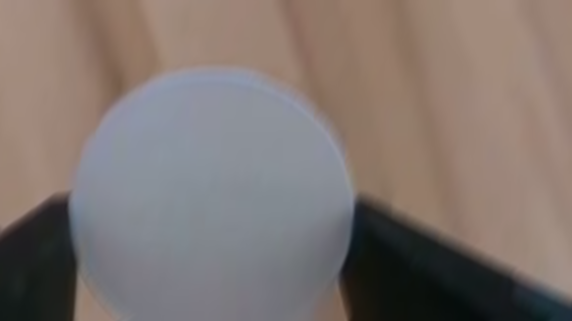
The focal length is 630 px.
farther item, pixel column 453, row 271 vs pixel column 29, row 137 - pixel column 29, row 137
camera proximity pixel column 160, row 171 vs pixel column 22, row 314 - pixel column 22, row 314
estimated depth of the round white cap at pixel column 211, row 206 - 3.9 inches
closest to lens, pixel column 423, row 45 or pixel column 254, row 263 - pixel column 254, row 263
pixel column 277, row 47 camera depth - 8.1 inches
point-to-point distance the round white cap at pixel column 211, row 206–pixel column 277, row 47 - 4.5 inches
